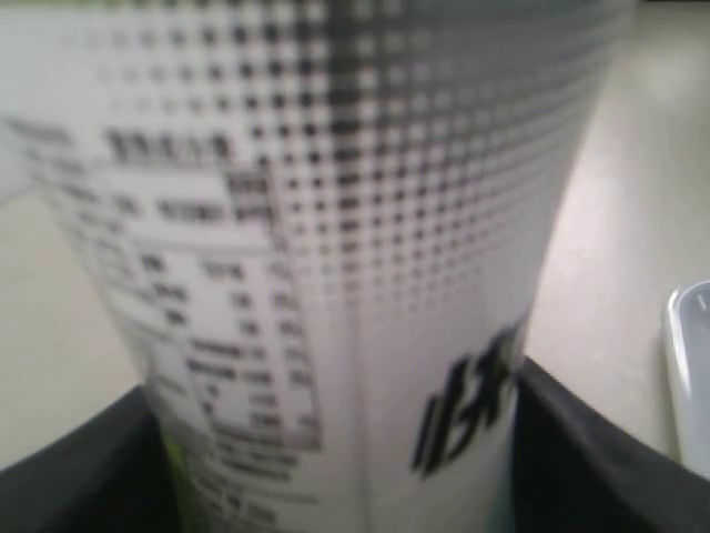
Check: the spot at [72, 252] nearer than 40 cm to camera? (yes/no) yes
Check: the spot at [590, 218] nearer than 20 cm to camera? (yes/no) no
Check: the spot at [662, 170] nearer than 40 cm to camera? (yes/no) yes
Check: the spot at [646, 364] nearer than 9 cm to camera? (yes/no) no
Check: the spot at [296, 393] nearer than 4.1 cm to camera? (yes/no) no
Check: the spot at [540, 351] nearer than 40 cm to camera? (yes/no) yes
